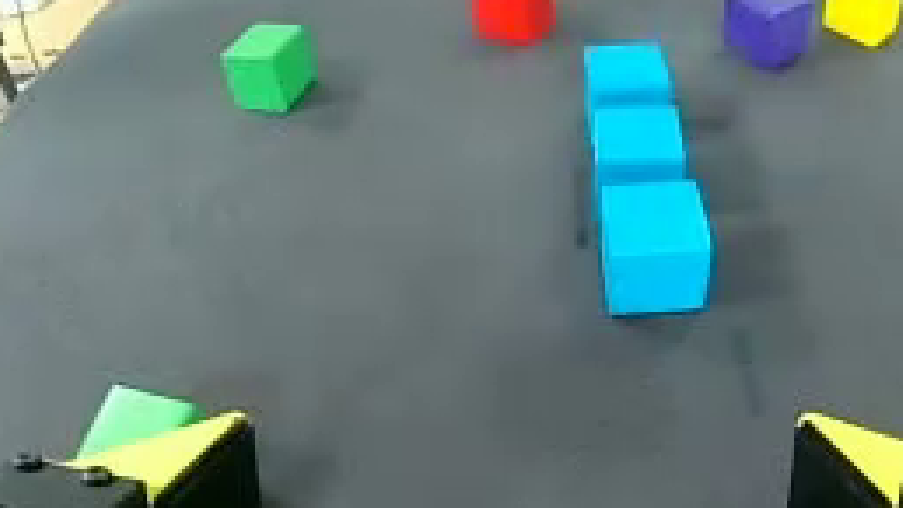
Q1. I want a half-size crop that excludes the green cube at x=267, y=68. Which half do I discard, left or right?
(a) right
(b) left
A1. (b)

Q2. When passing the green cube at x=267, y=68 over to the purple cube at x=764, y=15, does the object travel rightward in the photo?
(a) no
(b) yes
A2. (b)

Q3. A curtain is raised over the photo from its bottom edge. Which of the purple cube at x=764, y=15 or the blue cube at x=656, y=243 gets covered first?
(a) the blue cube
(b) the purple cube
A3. (a)

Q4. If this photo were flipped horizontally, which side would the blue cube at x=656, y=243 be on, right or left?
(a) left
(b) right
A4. (a)

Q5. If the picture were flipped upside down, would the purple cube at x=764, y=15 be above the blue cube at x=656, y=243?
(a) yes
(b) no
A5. (b)

